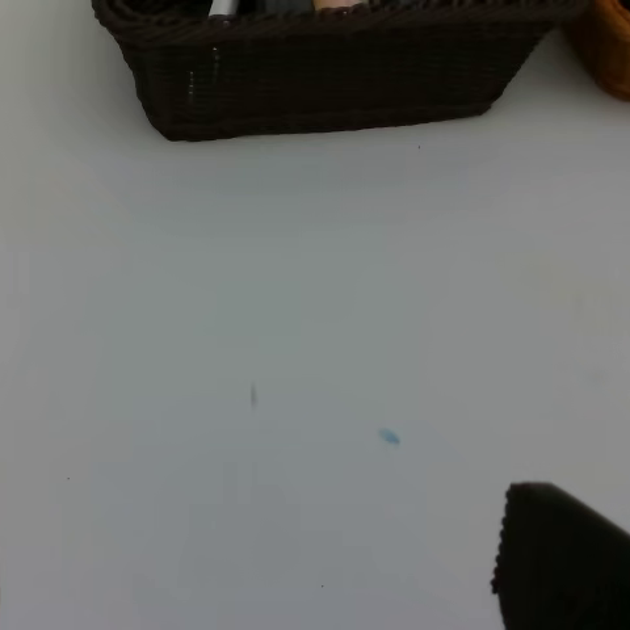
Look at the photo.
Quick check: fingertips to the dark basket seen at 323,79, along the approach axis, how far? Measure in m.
Roughly 0.411 m

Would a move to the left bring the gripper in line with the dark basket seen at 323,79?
No

